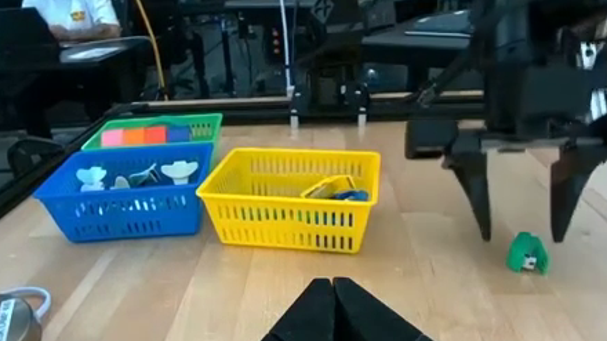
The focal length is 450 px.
Q1. Which one is less deep in the scene, the green basket seen at column 204, row 124 or the blue basket seen at column 159, row 210?
A1. The blue basket.

Q2. the blue basket seen at column 159, row 210, width
(in inches)
A2. Approximately 5.5 inches.

Q3. What is the distance between the camera and the yellow basket seen at column 262, row 217, in inches?
A3. Approximately 14.8 inches.

Q4. What's the distance between the green basket seen at column 204, row 124 and the blue basket seen at column 159, row 210, in inches?
A4. Approximately 8.4 inches.

